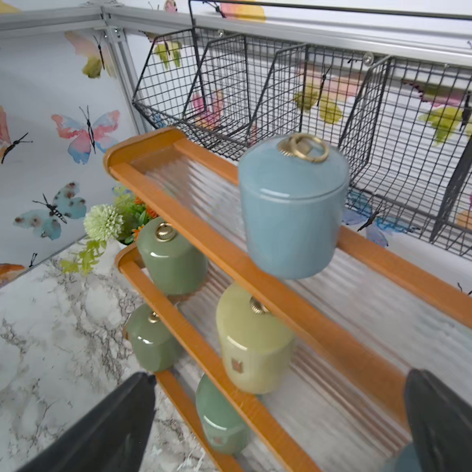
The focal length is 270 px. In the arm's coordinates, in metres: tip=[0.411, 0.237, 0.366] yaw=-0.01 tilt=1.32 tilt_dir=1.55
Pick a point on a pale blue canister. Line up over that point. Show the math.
Pale blue canister: pixel (294, 171)
Going straight down, the gripper lands at: (279, 442)
Offset right in the picture ≈ 0.006 m
Offset up in the picture ≈ 0.107 m
Picture right, in the arm's axes = (cos(yaw), sin(yaw)) = (cos(-0.01), sin(-0.01)) = (1.000, -0.010)
Picture up, in the arm's axes = (-sin(yaw), cos(yaw)) = (0.010, 1.000)
Move = offset right · picture right + offset up · picture up = 0.006 · (1.000, -0.010) + 0.107 · (0.010, 1.000) = (0.007, 0.107) m
New position = tip + move = (0.411, 0.237) + (0.007, 0.107) = (0.418, 0.344) m
Length of the move = √(0.007² + 0.107²) = 0.107 m
Lined up before moving (within 0.02 m)? 0.107 ≥ 0.02, so no
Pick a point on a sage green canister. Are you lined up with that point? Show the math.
Sage green canister: pixel (174, 261)
Going straight down, the gripper lands at: (279, 442)
Offset right in the picture ≈ -0.118 m
Offset up in the picture ≈ 0.178 m
Picture right, in the arm's axes = (cos(yaw), sin(yaw)) = (cos(-0.01), sin(-0.01)) = (1.000, -0.010)
Picture up, in the arm's axes = (-sin(yaw), cos(yaw)) = (0.010, 1.000)
Move = offset right · picture right + offset up · picture up = -0.118 · (1.000, -0.010) + 0.178 · (0.010, 1.000) = (-0.116, 0.179) m
New position = tip + move = (0.411, 0.237) + (-0.116, 0.179) = (0.295, 0.416) m
Length of the move = √((-0.116)² + 0.179²) = 0.213 m
Lined up (within 0.02 m)? 0.213 ≥ 0.02, so no
